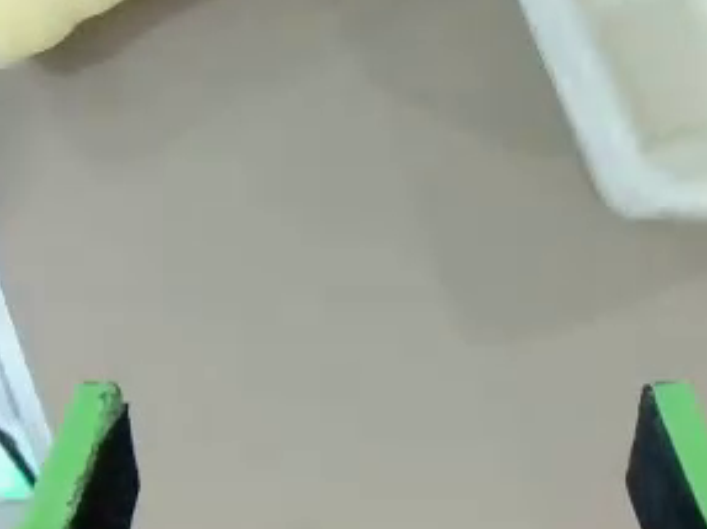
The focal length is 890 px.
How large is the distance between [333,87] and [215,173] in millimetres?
73

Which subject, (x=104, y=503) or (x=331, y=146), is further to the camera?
(x=331, y=146)

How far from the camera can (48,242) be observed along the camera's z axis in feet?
1.519

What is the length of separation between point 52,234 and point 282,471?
0.568 feet

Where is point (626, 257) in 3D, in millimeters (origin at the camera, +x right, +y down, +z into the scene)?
(120, -2, 380)

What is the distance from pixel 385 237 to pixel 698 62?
6.34 inches

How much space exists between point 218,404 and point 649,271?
219 millimetres

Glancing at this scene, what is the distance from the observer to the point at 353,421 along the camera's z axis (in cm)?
42.5

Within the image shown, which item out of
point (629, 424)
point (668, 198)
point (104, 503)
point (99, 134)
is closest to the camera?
point (104, 503)

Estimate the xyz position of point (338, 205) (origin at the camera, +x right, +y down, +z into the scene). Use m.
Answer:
(-0.007, -0.027, 0.415)

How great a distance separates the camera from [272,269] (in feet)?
1.404

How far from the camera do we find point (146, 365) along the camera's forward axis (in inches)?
17.85

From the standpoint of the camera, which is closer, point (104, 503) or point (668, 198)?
point (104, 503)

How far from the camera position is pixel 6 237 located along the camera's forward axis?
0.470m

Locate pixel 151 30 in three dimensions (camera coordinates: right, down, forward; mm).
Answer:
(-103, -116, 433)

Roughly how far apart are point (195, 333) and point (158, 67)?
0.440 ft

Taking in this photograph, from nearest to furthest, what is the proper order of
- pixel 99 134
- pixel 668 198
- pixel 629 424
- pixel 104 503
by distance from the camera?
pixel 104 503
pixel 668 198
pixel 629 424
pixel 99 134

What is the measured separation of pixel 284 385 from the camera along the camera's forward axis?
432 mm

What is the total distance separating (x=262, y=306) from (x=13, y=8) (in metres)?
0.186

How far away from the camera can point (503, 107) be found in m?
0.389

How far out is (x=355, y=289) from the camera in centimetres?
41.7

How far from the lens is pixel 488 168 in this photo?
394 mm
